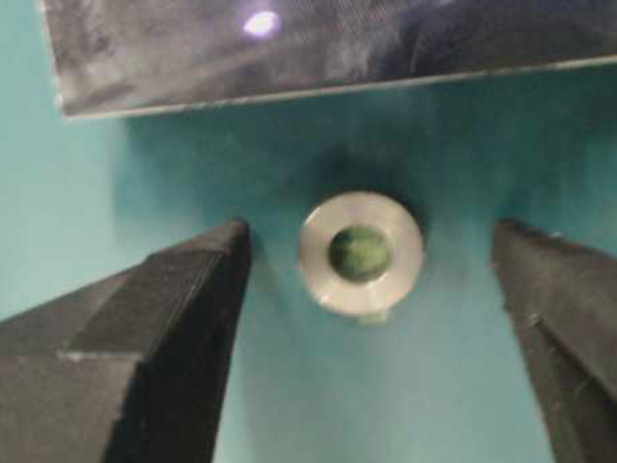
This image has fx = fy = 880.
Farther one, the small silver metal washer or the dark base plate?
the small silver metal washer
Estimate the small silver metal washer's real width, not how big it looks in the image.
roughly 0.9 inches
